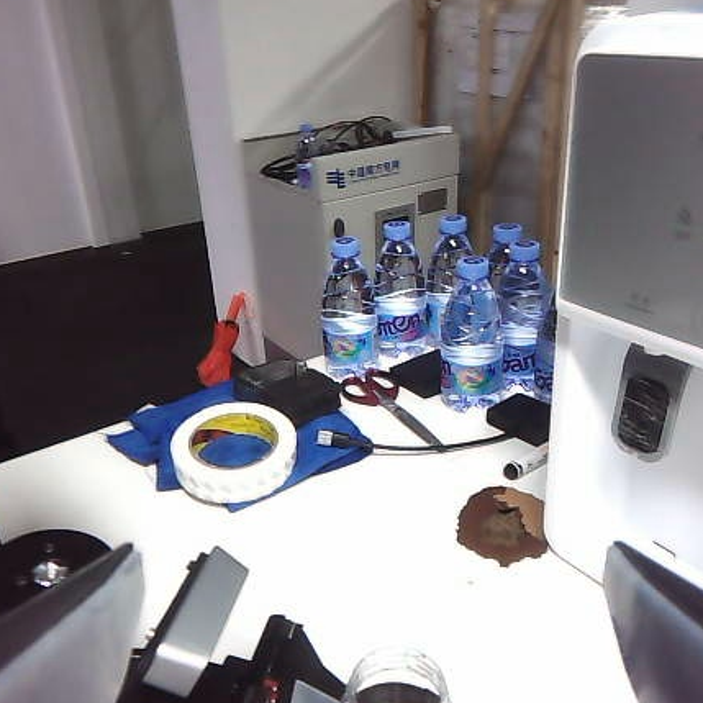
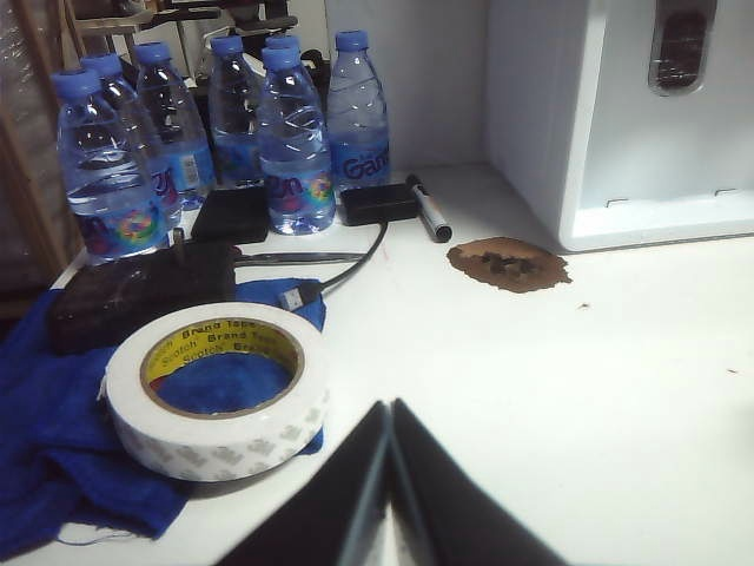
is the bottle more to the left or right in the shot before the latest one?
Right.
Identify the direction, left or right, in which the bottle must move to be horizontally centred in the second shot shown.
Right.
